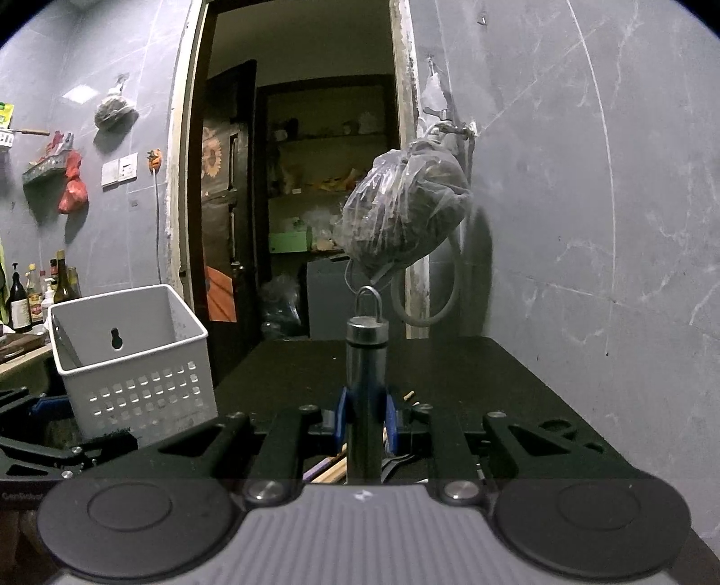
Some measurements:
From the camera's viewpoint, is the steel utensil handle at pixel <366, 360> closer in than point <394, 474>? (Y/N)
Y
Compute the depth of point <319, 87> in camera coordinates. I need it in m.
Roughly 1.912 metres from the viewpoint.
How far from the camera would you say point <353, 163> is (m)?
Depth: 2.055 metres.
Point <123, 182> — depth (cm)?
It's about 85.7 centimetres away.
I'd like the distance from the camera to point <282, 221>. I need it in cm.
214.8 centimetres from the camera.
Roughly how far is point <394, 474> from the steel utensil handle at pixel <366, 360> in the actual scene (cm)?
My estimate is 20.9 centimetres.
